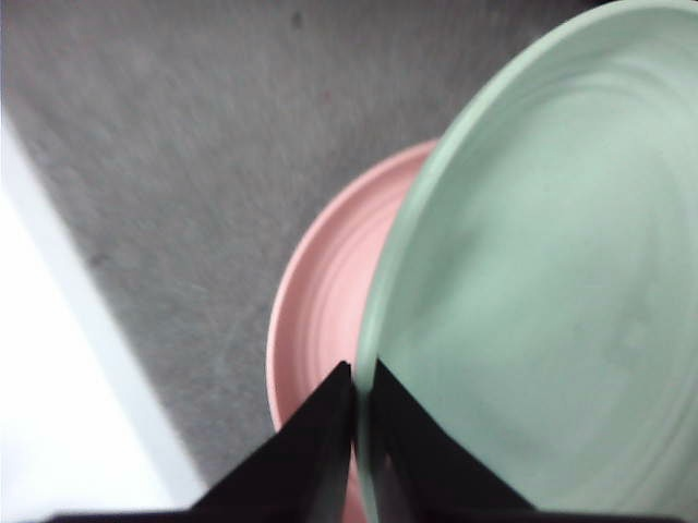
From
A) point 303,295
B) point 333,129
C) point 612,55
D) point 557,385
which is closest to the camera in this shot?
point 612,55

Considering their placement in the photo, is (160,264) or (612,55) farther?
(160,264)

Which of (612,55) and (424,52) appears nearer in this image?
(612,55)

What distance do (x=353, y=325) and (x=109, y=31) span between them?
193mm

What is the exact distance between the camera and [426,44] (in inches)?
10.07

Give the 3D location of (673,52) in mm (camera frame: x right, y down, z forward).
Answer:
(82, -54, 129)

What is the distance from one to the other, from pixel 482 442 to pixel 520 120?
89 mm

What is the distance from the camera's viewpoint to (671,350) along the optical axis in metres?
0.164

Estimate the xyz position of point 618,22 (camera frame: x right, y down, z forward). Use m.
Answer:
(0.056, -0.051, 0.106)

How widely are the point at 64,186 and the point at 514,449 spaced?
0.763 feet

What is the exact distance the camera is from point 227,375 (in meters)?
0.241

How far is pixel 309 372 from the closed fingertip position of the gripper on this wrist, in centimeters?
11.4

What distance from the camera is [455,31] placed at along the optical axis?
257mm

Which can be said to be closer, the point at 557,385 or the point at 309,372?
the point at 557,385

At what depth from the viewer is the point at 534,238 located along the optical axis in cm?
13.6

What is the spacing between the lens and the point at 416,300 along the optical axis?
0.403 feet

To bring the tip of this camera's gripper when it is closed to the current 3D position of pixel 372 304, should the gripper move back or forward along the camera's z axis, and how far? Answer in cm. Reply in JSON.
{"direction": "back", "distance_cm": 2.5}

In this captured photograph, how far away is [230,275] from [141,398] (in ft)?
0.239

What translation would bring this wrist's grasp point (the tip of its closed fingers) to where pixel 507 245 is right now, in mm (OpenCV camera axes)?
(39, -34, 10)

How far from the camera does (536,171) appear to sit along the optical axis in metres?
0.130

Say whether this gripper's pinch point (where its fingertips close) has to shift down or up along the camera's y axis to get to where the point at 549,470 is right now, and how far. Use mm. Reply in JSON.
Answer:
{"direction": "down", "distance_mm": 36}

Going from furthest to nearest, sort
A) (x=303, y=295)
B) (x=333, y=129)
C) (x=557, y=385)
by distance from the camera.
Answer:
(x=333, y=129), (x=303, y=295), (x=557, y=385)

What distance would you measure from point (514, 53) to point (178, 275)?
0.206 meters

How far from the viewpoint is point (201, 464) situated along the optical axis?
238 millimetres

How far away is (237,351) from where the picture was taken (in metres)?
0.242

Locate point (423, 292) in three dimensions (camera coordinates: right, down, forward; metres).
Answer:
(0.017, 0.008, 0.124)

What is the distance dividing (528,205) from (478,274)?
23 mm
